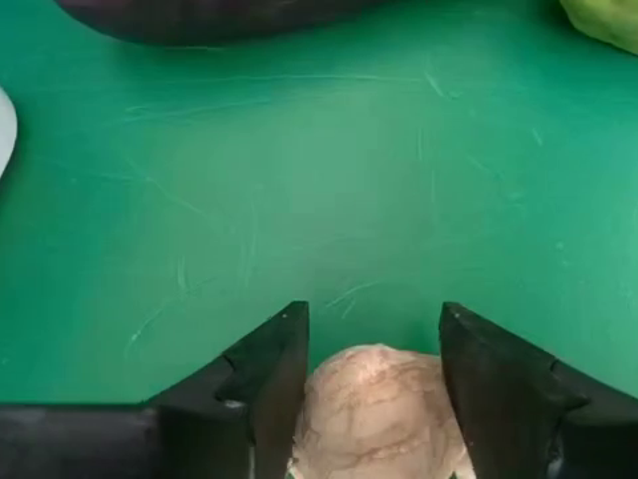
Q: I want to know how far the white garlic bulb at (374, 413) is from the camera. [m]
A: Approx. 0.094 m.
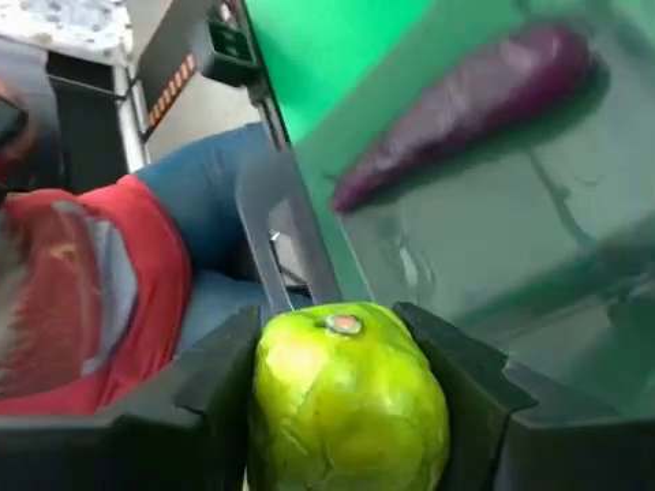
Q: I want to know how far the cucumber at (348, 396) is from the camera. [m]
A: Approx. 0.074 m.
